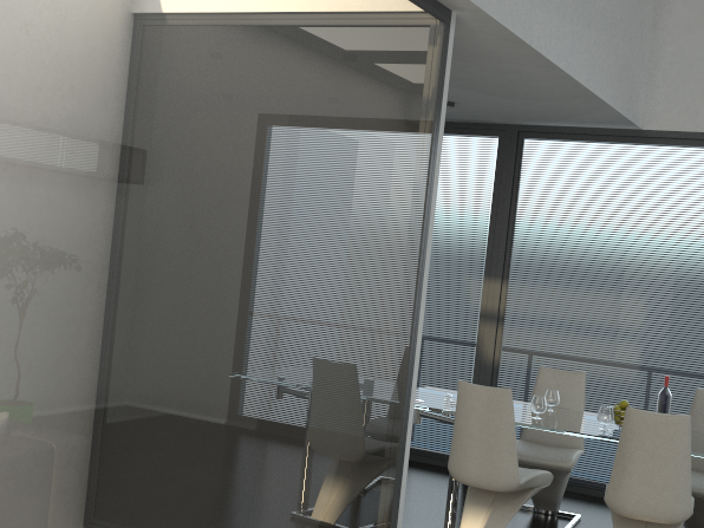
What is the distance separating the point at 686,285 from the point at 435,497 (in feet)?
7.66

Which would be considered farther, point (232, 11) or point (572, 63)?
point (572, 63)

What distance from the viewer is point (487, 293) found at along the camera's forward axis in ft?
26.4

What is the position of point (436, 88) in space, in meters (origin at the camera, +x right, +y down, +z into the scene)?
(0.37, -0.77, 4.62)

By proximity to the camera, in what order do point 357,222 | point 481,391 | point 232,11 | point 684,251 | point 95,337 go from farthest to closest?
point 684,251
point 481,391
point 357,222
point 232,11
point 95,337

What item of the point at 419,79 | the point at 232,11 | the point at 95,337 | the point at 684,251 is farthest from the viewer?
the point at 684,251

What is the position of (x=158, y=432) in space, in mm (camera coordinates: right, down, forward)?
(-566, 496, 3094)

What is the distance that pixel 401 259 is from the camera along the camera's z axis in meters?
4.46

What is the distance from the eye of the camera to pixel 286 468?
3.77m

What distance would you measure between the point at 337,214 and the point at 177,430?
1.12 m

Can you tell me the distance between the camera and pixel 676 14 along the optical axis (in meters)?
7.47

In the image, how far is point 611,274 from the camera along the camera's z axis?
761 cm

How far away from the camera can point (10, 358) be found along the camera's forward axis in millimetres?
2550

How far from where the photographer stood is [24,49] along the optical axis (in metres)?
2.50

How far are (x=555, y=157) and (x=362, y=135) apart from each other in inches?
163

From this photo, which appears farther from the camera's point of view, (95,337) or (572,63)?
(572,63)

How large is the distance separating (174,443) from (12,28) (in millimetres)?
1313

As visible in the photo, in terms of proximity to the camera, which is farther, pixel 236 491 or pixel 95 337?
pixel 236 491

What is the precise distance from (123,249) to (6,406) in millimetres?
543

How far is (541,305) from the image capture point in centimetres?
787

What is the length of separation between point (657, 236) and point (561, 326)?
962 millimetres

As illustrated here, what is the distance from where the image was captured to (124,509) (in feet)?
9.80

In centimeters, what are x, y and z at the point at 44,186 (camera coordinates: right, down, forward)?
(-75, -19, 260)
